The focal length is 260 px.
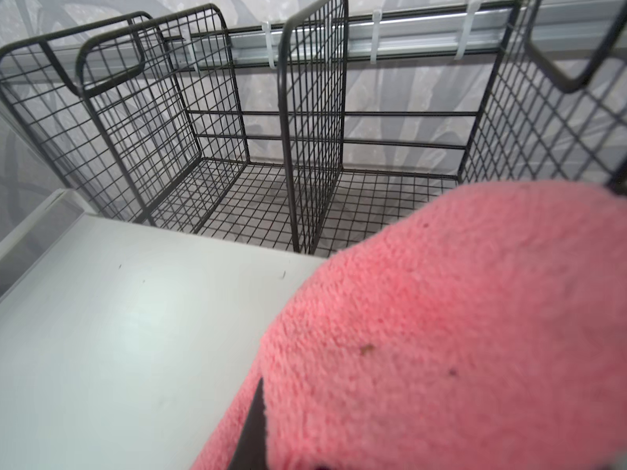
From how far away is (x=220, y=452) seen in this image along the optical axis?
3.25 inches

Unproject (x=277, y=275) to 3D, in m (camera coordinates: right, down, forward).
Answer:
(-0.021, 0.021, 0.144)

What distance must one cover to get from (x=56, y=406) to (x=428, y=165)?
0.400m

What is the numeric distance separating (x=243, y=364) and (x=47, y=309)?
0.133 meters

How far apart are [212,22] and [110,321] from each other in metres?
0.280

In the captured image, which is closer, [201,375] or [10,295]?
[201,375]

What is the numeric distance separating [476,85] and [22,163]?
31.22 inches

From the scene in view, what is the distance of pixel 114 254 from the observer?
16.3 cm

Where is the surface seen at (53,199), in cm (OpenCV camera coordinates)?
(-18.9, -2.4, 16.9)

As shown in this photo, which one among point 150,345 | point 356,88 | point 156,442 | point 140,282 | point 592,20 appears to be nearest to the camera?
point 156,442

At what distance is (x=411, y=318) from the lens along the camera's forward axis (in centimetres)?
7.6

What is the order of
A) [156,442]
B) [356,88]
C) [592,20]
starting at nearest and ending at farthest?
[156,442] → [592,20] → [356,88]

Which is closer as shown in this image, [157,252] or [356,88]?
[157,252]

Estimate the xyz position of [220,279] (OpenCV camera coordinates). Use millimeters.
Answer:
(-54, 24, 145)

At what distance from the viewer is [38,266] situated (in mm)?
162

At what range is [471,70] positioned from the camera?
0.279 metres

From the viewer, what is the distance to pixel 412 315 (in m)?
0.076

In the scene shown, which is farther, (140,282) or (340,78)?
(340,78)

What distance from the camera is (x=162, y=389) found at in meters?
0.112

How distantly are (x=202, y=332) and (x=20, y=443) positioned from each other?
0.089m

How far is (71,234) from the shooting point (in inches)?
6.98

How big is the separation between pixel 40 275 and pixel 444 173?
0.420 meters

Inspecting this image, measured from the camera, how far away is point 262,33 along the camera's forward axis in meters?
0.251
